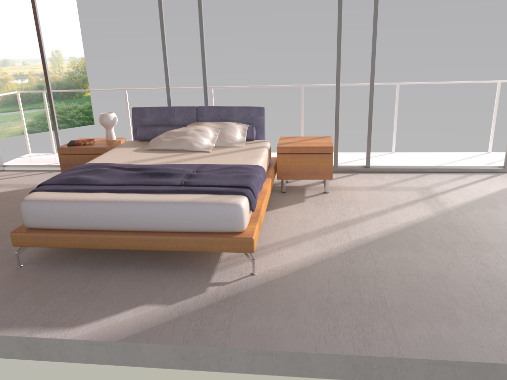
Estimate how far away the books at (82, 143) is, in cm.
543.8
